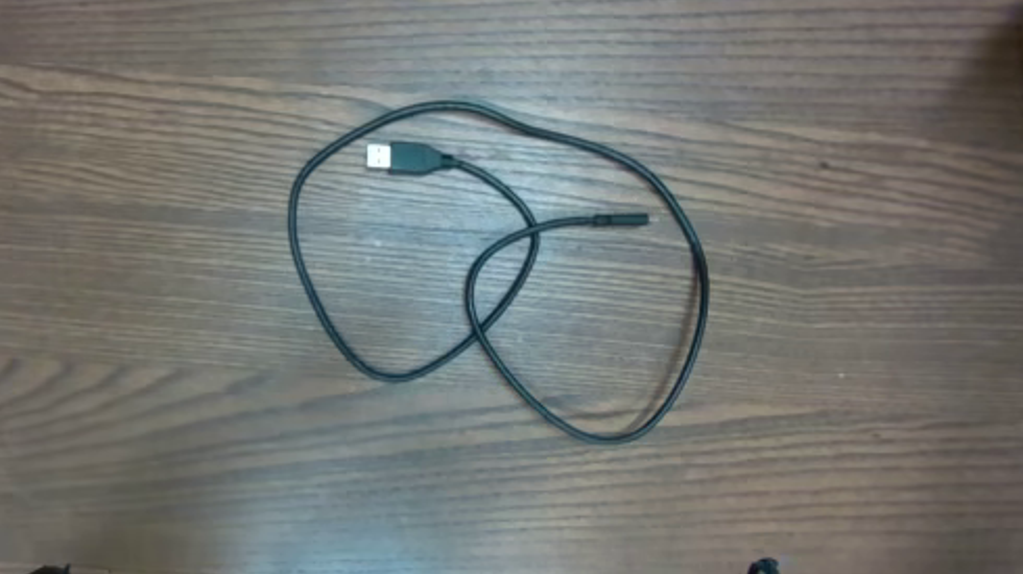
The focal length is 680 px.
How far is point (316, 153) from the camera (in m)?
0.38
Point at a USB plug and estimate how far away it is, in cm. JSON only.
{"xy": [416, 159], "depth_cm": 37.3}
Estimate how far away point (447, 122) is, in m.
0.38
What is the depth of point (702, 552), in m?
0.41
